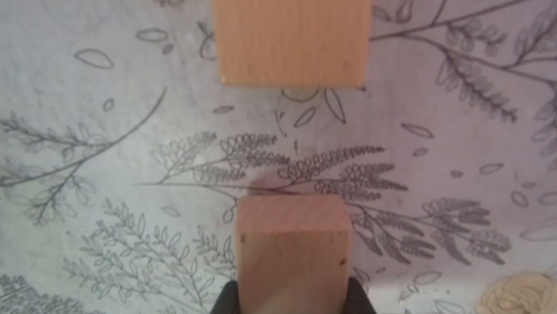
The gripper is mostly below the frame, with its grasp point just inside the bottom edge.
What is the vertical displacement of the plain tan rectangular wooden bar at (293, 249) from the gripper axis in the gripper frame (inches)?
1.1 up

